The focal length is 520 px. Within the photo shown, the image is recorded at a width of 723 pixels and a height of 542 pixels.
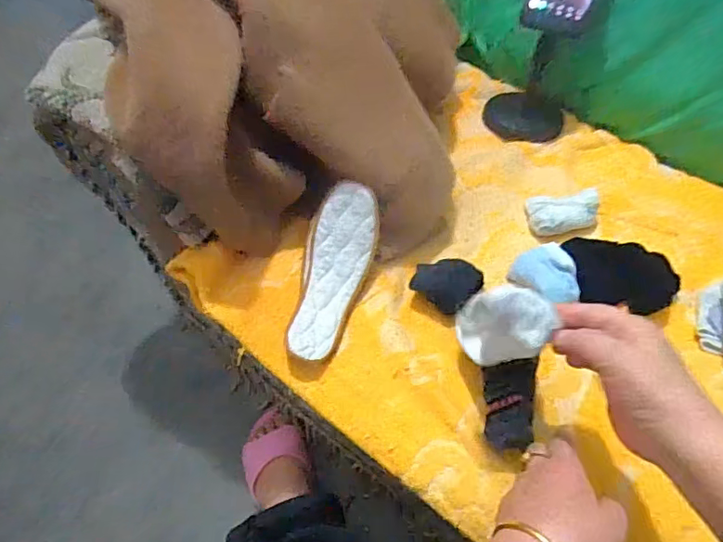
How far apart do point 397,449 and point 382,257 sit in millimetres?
213

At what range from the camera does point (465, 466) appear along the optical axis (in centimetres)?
48.6

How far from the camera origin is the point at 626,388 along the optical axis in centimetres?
34.4

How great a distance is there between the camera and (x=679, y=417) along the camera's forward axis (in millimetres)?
328

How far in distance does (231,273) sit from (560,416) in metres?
0.37

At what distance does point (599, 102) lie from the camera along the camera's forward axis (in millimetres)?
739

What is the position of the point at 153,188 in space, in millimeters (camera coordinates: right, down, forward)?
(-217, -85, 532)

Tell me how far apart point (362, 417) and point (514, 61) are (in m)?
0.58

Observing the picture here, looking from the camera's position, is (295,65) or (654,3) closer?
(295,65)

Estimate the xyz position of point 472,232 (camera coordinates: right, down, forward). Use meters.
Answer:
(0.136, -0.047, 0.653)

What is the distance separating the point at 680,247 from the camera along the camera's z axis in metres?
0.62

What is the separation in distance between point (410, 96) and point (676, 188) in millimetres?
357

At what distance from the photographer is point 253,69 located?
0.52m

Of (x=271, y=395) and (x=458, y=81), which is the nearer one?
(x=458, y=81)

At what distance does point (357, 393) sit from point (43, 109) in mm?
455

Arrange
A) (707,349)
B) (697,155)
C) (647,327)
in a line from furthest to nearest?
(697,155) → (707,349) → (647,327)

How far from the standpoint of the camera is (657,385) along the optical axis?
1.099 feet

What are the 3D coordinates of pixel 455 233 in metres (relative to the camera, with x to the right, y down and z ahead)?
(0.114, -0.046, 0.647)

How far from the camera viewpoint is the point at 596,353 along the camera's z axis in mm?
361

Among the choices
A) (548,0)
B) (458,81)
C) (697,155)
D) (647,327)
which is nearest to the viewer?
(647,327)

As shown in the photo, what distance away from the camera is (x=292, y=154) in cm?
57.1

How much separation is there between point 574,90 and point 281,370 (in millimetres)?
555

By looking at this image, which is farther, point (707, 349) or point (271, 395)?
point (271, 395)
